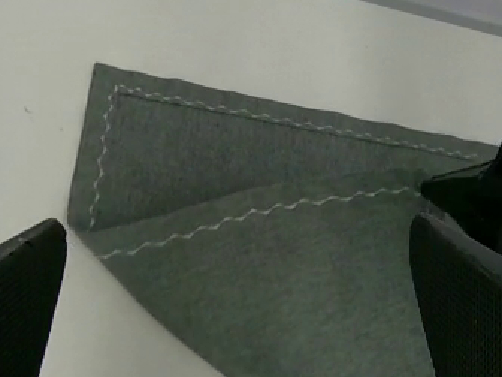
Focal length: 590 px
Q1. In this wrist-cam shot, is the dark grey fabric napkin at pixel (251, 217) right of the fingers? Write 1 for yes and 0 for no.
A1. 1

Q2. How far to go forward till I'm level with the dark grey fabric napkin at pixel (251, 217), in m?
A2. 0.214 m

